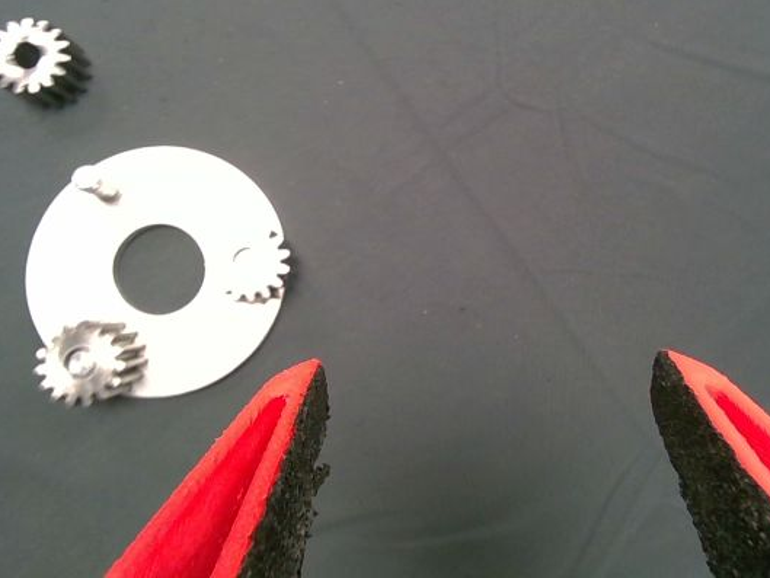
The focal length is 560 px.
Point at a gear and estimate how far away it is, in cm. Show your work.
Pixel: (35, 61)
Edges: (21, 95), (54, 28)
Apparent span = sqrt((54 - 21)**2 + (95 - 28)**2) = 75 px
Actual span ~ 4.1 cm
Distance = focal length * actual span / apparent span = 560 * 4.1 / 75 = 30.6 cm
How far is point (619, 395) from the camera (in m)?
0.333
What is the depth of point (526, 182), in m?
0.342
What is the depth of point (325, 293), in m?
0.320
